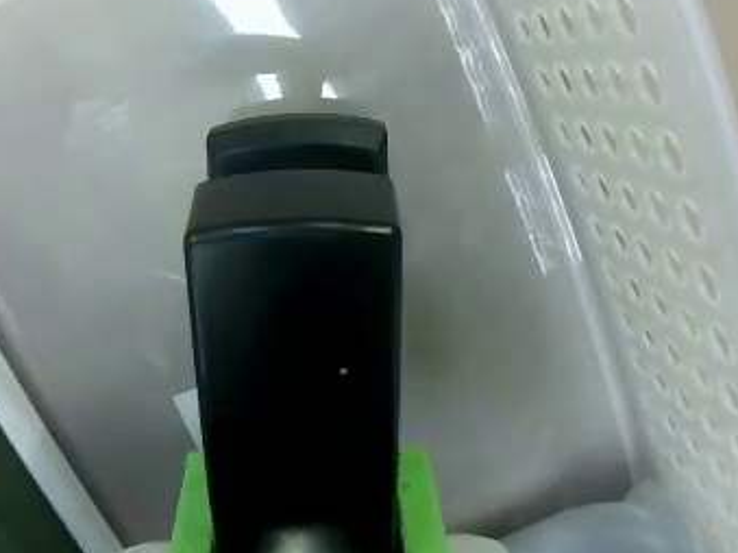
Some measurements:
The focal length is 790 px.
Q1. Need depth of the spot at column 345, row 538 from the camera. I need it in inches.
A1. 4.9 in

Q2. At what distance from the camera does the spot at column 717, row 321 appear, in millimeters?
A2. 134 mm

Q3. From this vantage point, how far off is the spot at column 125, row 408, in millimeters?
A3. 195 mm

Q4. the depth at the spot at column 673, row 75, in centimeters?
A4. 11.5 cm

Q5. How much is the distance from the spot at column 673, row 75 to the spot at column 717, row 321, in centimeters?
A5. 4.6 cm

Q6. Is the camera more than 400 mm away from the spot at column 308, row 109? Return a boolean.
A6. False

